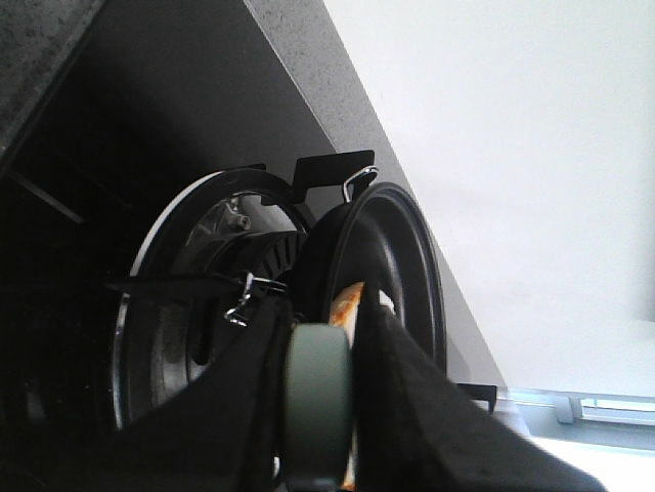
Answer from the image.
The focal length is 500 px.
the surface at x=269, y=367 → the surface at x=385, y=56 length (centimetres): 38.6
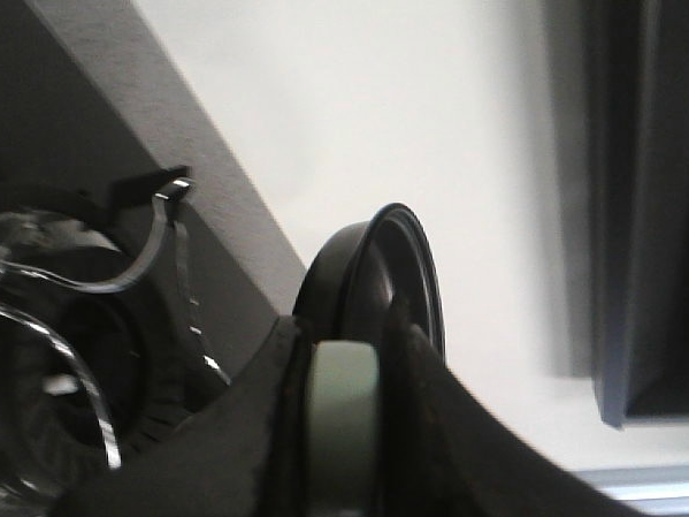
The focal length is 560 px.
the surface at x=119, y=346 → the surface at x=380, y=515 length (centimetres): 21.1
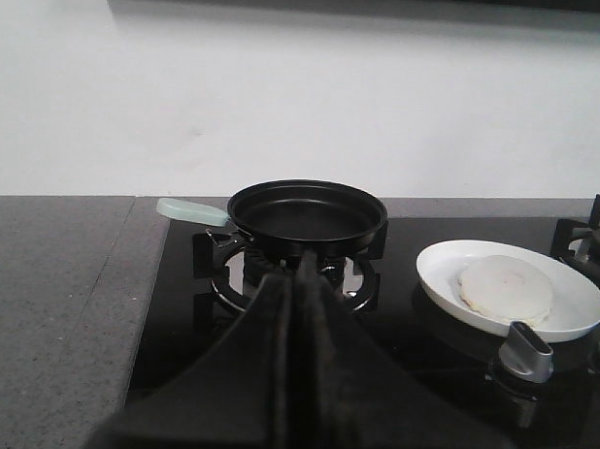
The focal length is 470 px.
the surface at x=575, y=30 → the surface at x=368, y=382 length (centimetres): 84.6
